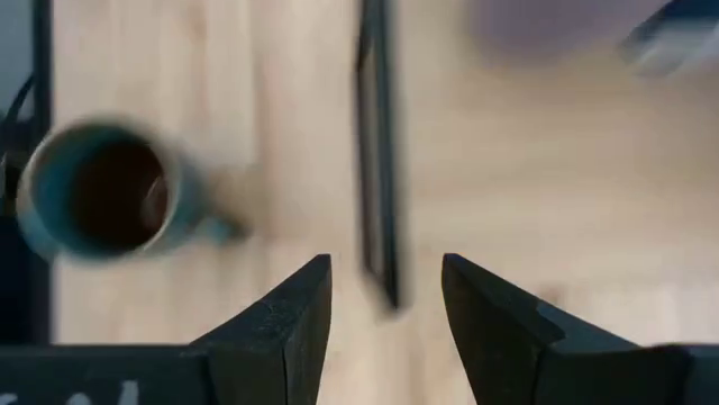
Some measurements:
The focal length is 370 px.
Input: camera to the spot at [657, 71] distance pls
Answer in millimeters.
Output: Somewhere near 217mm.
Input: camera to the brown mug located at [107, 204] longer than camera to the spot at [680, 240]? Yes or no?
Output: yes
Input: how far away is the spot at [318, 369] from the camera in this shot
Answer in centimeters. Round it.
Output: Maybe 9cm.
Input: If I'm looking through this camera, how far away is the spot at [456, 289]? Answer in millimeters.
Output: I'd say 93mm.
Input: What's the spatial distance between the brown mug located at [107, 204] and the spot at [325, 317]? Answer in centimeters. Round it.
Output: About 27cm.
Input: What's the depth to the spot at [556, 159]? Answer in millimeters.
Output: Around 211mm.
